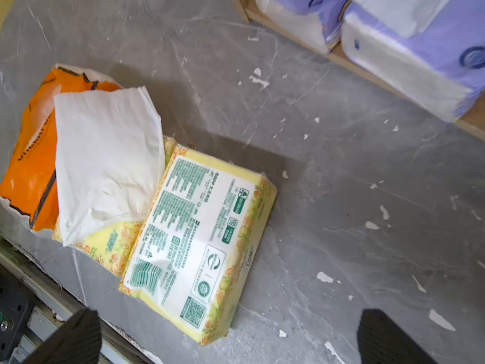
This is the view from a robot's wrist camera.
How far off are the gripper fingertips from the orange pack at (31, 152)? Measure in cm. A rough figure will do. Reply in plain English.
The orange pack at (31, 152) is 28 centimeters away.
How far do I shift left or right to line up with the green-labelled pack at (199, 241)? Measure in cm. A rough figure will do. Reply in plain English.
I'd say 2 centimeters left.
Determine the axial distance between the fingertips and the green-labelled pack at (199, 241). Measure in cm. A rough figure will do. Reply in plain English.
Roughly 12 centimeters ahead of the tips.
